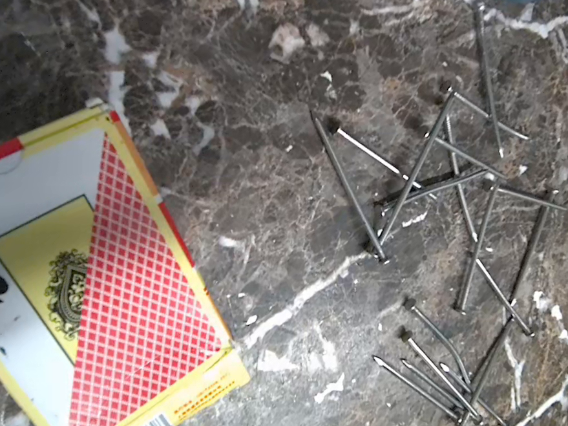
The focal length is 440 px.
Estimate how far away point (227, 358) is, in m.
0.164
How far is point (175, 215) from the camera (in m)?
0.169
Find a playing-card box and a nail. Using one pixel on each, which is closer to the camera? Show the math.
Playing-card box: pixel (40, 242), depth ≈ 13.2 cm
Nail: pixel (320, 128), depth ≈ 19.3 cm
Depths: 13.2 < 19.3
Closer to the camera: playing-card box
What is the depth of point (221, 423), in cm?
18.8
